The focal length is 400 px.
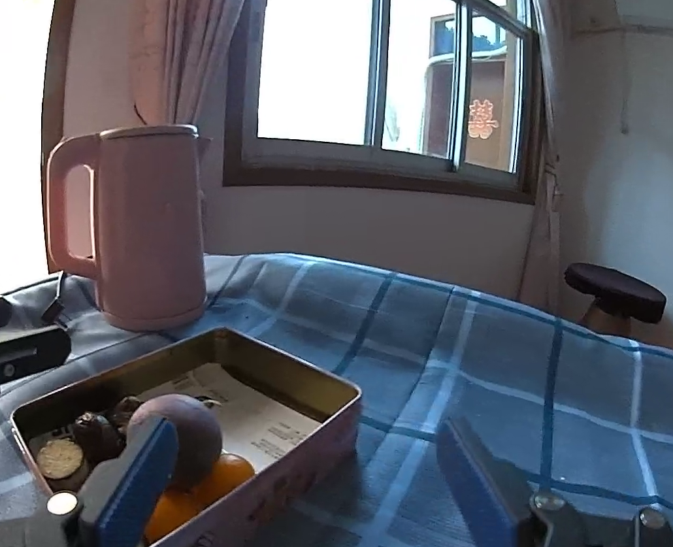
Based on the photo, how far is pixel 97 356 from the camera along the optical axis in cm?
33.0

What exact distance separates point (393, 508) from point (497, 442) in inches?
4.64

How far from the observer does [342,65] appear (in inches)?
55.56

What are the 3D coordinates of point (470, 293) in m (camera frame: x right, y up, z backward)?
(0.156, -0.020, -0.447)

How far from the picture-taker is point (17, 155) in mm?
865

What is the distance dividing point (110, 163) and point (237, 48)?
0.91m

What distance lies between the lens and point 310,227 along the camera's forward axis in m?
1.41

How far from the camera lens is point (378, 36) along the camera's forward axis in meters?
1.41

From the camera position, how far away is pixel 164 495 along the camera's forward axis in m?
0.17

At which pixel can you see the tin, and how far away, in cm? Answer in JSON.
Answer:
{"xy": [316, 449], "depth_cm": 22.1}

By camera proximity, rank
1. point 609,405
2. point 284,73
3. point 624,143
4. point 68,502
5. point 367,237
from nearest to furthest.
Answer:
1. point 68,502
2. point 609,405
3. point 284,73
4. point 367,237
5. point 624,143

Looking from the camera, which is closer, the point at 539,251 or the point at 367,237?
the point at 367,237

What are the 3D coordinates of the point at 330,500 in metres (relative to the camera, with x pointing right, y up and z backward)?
(-0.001, -0.140, -0.218)

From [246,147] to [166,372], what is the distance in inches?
41.66

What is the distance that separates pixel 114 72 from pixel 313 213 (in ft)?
2.70

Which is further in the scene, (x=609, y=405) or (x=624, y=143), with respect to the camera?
(x=624, y=143)

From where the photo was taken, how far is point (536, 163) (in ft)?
7.14

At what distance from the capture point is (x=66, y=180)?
1.204 feet
